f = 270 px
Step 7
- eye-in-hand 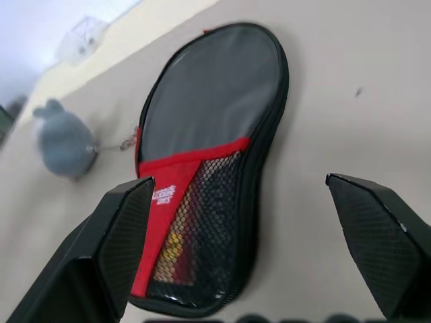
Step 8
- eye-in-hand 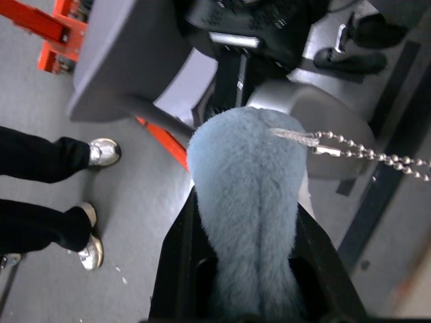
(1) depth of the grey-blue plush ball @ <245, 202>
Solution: 6.5 cm
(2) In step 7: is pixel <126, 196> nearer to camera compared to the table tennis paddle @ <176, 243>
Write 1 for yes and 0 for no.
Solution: 1
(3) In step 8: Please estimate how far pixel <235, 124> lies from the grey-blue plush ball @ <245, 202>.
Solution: 2.3 cm
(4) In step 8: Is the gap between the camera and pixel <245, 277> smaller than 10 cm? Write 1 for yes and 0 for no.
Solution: 1
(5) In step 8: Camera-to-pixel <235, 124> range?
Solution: 7.5 cm
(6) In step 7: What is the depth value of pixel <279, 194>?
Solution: 19.7 cm
